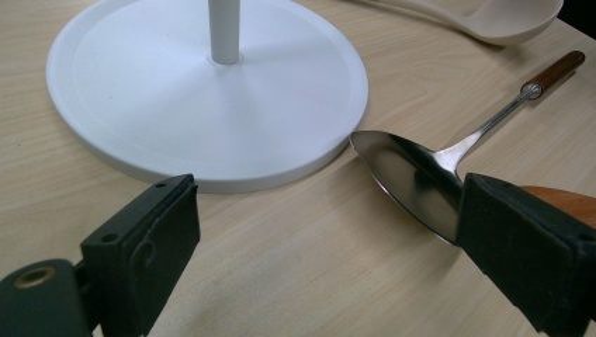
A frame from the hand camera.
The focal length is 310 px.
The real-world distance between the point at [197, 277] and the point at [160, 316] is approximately 2.1 centimetres.
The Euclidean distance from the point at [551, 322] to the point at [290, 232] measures 11.4 centimetres.
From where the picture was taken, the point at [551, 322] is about 6.3 centimetres away.
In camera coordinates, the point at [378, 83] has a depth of 25.1 centimetres.
